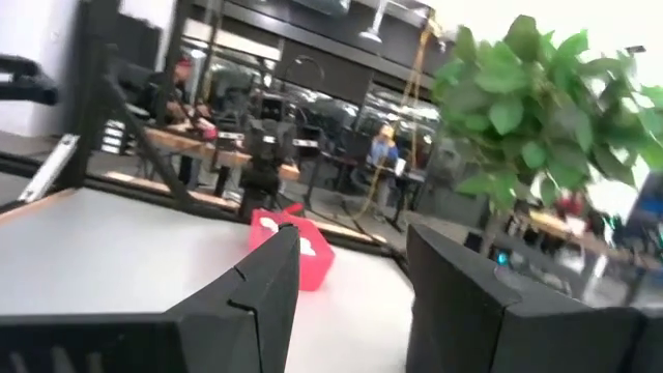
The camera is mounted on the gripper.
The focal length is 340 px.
What's the distance to the point at (41, 23) from the camera position? Answer in mm.
Around 2977 mm

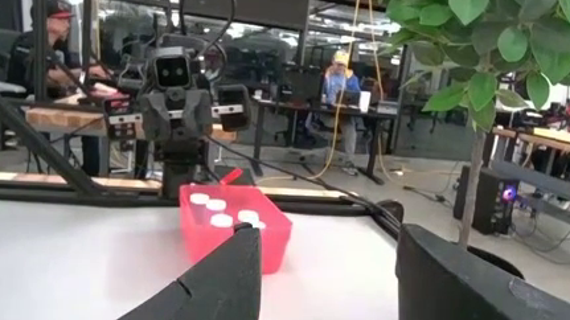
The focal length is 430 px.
What's the distance to the point at (359, 155) from the camera position? Answer in mm.
Around 4764 mm

